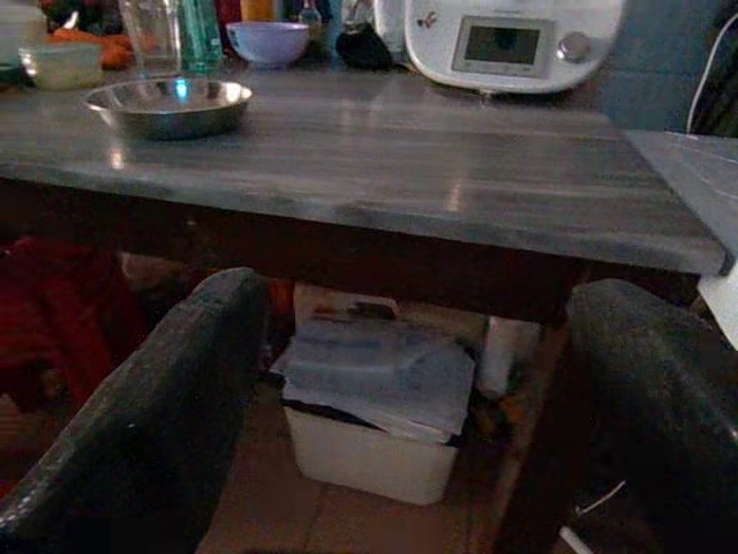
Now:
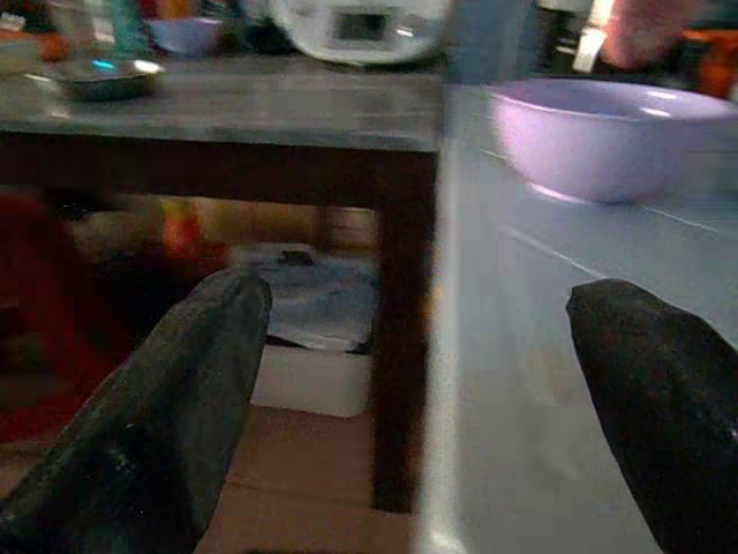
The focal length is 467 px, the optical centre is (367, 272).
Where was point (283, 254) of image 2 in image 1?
[357, 305]
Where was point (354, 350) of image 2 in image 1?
[446, 442]
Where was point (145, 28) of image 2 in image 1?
[221, 32]
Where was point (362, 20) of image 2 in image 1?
[506, 35]
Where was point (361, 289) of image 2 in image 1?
[454, 356]
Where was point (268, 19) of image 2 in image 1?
[365, 25]
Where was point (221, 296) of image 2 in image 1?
on the gripper
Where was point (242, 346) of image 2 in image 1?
on the gripper
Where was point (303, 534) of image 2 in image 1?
out of view
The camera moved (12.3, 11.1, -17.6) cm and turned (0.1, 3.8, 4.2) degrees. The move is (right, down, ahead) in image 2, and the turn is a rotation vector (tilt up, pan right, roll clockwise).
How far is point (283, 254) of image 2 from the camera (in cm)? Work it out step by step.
Match in image 1: (357, 305)
Lens distortion: small
Corrected for the turn = (357, 305) rotated by (-0.1, -3.8, -4.2) degrees = (328, 308)
Shift in y = 308 - 254 = 54 px
Pixels from centre = 308 - 272 = 36 px
Depth = (focal length · move down - pixels from centre · move ahead) / shift = (467 · 11.1 - 36 · (-17.6)) / 54 = (5183.7 - (-633.6)) / 54 = 5817.3 / 54 = 107.7 cm
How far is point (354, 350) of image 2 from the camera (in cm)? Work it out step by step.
Match in image 1: (446, 442)
Lens distortion: small
Corrected for the turn = (446, 442) rotated by (-0.1, -3.8, -4.2) degrees = (427, 436)
Shift in y = 436 - 350 = 86 px
Pixels from centre = 436 - 272 = 164 px
Depth = (focal length · move down - pixels from centre · move ahead) / shift = (467 · 11.1 - 164 · (-17.6)) / 86 = (5183.7 - (-2886.4)) / 86 = 8070.1 / 86 = 93.8 cm
